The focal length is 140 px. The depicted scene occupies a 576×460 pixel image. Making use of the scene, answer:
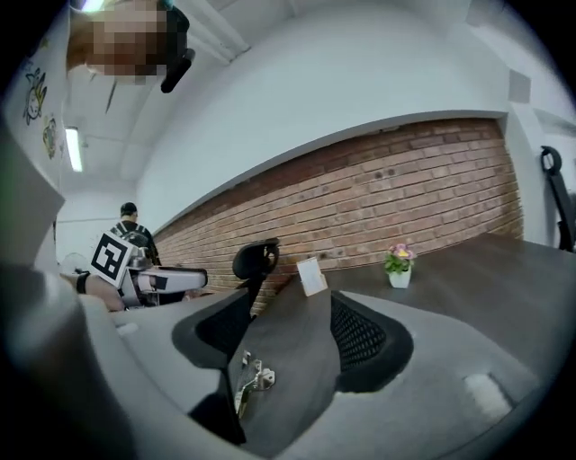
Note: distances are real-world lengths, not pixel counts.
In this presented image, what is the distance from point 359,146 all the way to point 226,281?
138.7 centimetres

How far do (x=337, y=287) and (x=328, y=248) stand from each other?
239 millimetres

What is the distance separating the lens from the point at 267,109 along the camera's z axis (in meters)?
0.64

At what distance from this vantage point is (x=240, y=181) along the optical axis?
0.85 m

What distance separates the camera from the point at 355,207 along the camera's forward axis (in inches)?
25.38

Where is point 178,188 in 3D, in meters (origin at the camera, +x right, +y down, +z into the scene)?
(-1.074, -0.361, 1.094)

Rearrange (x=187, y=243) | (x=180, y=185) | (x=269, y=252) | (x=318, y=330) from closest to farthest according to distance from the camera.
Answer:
(x=318, y=330) < (x=269, y=252) < (x=180, y=185) < (x=187, y=243)

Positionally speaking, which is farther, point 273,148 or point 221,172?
point 221,172

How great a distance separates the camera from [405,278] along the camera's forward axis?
338 millimetres

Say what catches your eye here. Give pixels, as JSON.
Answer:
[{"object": "clip", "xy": [262, 376]}]

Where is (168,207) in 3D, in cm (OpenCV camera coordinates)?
(-135.3, -20.4, 123.8)

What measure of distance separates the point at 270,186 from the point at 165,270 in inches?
29.31

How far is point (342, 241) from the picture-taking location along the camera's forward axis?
2.245ft

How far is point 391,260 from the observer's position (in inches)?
14.58

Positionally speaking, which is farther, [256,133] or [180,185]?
[180,185]

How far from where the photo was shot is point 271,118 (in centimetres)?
63.9

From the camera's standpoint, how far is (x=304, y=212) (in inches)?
29.80

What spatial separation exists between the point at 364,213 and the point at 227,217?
37.21 inches
